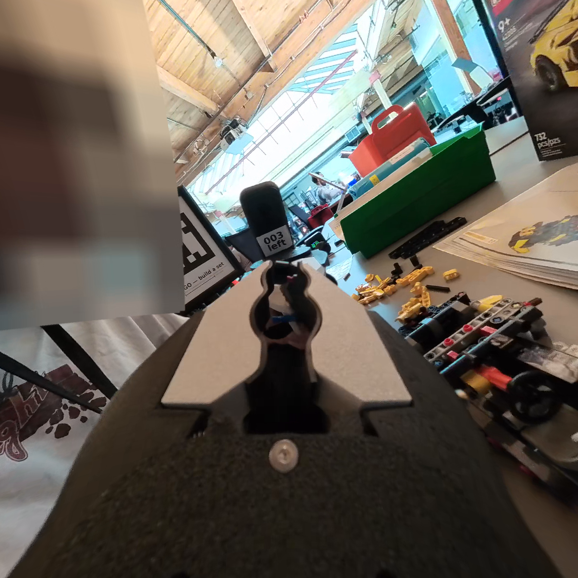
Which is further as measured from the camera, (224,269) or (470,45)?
(470,45)

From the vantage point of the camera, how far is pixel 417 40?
15.928ft

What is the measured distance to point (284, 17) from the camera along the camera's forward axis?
3.716m

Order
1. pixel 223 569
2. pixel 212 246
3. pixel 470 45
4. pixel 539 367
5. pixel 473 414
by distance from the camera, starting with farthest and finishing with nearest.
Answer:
pixel 470 45 → pixel 212 246 → pixel 473 414 → pixel 539 367 → pixel 223 569

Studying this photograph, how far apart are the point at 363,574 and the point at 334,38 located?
5.790m

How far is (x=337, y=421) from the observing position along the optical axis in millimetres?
60

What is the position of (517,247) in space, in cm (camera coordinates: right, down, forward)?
(23.2, -4.2, 24.6)

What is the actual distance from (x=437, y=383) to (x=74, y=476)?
0.291 ft

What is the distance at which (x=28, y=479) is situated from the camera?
0.200m

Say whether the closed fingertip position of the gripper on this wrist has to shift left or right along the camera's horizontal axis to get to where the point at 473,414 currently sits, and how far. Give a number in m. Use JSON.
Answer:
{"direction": "right", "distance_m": 0.105}

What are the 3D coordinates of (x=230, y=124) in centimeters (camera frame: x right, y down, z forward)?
(-102.0, -288.0, 424.6)

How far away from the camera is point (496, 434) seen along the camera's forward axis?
0.407 feet

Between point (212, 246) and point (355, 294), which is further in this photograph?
point (212, 246)

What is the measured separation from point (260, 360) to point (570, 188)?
16.18 inches

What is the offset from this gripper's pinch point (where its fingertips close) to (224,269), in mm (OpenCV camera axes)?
(-193, -42, 579)

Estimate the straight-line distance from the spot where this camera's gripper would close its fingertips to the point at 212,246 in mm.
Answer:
624

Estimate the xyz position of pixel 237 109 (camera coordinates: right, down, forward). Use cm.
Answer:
(-94.8, -331.8, 448.1)

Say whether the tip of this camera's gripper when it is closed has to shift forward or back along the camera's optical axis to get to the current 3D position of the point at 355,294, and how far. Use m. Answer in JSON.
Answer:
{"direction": "forward", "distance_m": 0.218}

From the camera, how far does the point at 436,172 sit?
438 millimetres

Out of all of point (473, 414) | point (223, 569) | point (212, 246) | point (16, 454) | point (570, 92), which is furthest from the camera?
point (212, 246)

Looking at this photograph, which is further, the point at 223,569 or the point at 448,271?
the point at 448,271

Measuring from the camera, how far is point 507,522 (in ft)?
0.145

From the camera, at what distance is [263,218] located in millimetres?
277

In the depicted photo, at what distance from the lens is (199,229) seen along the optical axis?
0.712 m

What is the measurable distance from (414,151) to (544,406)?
1.243 metres

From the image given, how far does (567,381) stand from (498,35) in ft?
1.615
